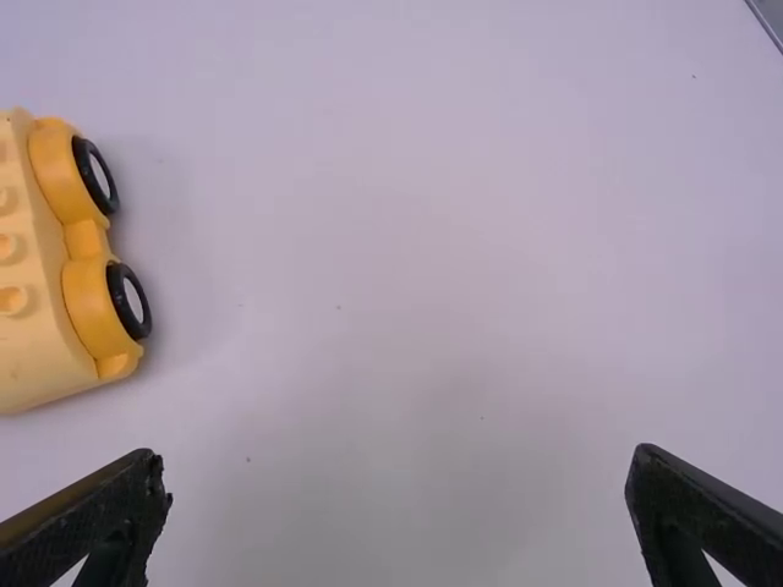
Express the dark-rimmed wheel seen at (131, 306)'s location in a fingertip-centered frame whose axes match the camera (x right, y down, z forward). Units: millimeters.
[-83, -33, 54]

Along the camera axes (x right, y down, z forward), how far is the yellow car from the camera in each direction? Give signed values in millimeters.
[-91, 3, 136]

